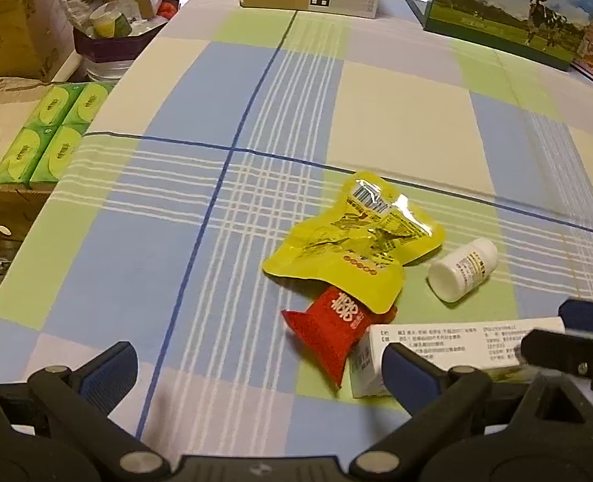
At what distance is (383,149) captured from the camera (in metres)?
0.316

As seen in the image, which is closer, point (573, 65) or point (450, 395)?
point (450, 395)

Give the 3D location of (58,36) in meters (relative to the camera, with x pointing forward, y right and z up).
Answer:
(0.838, -0.619, 0.553)

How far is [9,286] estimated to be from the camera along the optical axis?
0.667 feet

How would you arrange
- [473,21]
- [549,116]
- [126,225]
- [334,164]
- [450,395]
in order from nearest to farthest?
1. [450,395]
2. [126,225]
3. [334,164]
4. [549,116]
5. [473,21]

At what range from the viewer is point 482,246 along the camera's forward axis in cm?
23.7

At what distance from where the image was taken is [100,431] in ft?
0.206

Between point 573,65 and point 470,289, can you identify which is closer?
point 470,289

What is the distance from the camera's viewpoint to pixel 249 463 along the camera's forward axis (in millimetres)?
59

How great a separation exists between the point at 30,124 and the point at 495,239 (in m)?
0.673

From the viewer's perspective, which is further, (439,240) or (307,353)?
(439,240)

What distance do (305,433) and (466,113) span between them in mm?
335

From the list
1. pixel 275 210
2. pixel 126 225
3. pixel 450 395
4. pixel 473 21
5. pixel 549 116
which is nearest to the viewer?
pixel 450 395

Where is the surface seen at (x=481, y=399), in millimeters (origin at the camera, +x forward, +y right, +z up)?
(82, 44, -37)

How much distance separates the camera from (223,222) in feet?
0.835

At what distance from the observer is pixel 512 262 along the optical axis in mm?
265

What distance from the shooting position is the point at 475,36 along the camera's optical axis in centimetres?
47.7

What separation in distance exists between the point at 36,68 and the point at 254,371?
3.259 ft

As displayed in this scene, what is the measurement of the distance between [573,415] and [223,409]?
0.520 ft

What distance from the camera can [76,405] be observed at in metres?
0.070

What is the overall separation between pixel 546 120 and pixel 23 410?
1.695ft

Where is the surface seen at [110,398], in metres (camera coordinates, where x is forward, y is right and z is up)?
(0.107, -0.056, -0.048)

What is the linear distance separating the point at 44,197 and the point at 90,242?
0.303 meters
